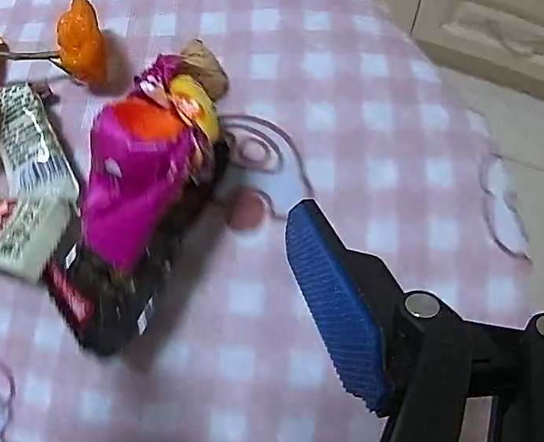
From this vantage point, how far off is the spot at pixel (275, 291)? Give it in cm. Close to 17.6 cm.
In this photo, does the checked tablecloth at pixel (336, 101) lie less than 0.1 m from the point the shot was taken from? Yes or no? no
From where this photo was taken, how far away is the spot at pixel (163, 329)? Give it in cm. Maybe 17.3 cm.
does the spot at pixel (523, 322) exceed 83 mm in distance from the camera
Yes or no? yes
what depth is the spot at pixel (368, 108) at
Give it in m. 0.193 m.
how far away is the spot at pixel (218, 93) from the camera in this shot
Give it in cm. The spot at pixel (218, 93) sits about 19.6 cm away.
